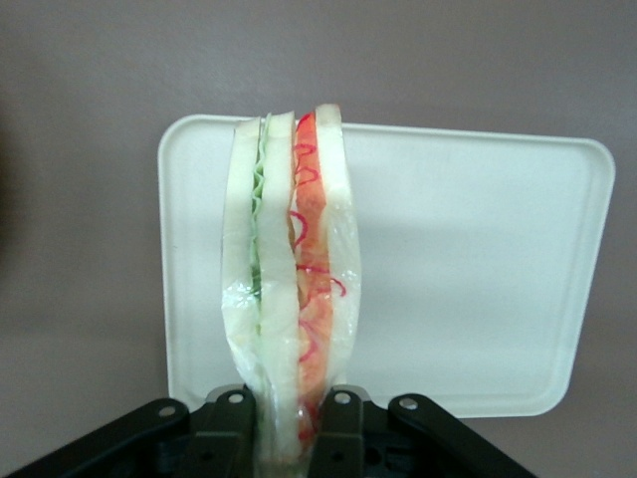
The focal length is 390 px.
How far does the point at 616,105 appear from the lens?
12.90 inches

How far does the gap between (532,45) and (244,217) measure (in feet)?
1.006

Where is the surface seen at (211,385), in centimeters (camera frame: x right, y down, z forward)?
(-9.9, 12.8, 34.9)

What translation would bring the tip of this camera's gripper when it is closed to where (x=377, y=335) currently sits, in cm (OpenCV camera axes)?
(6.4, 3.1, 18.9)

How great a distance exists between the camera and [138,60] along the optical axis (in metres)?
0.285

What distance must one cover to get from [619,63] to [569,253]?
0.536ft

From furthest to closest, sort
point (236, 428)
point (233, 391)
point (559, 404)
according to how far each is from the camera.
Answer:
point (559, 404) > point (233, 391) > point (236, 428)

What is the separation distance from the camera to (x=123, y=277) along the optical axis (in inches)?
12.62

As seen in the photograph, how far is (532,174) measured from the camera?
334mm

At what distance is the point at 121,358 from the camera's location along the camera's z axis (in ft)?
1.106

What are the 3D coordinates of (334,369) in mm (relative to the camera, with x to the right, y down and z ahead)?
(4, 40, 123)

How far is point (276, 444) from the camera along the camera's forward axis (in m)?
0.115

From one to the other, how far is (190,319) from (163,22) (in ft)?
0.764

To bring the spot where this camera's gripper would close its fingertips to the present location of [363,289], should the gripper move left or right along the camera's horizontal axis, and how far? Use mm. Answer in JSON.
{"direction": "right", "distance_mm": 50}

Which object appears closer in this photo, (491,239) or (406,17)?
(406,17)

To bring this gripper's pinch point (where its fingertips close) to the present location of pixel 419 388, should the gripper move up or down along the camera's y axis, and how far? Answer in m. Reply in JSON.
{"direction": "down", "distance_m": 0.087}

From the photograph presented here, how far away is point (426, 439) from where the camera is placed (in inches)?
3.92

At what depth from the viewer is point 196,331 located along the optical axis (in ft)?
1.101

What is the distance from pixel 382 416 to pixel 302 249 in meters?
0.056

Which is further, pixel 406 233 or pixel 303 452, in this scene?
pixel 406 233

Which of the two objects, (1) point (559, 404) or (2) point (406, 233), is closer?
(2) point (406, 233)

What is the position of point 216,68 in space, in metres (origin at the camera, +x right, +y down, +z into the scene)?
(-0.079, -0.133, 0.291)

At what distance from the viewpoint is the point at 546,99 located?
0.321m

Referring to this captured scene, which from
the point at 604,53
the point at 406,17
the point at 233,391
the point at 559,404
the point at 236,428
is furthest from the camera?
the point at 559,404

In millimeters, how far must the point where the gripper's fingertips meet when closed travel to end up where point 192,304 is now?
193

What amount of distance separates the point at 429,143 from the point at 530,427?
0.312 metres

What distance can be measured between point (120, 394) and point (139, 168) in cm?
20.3
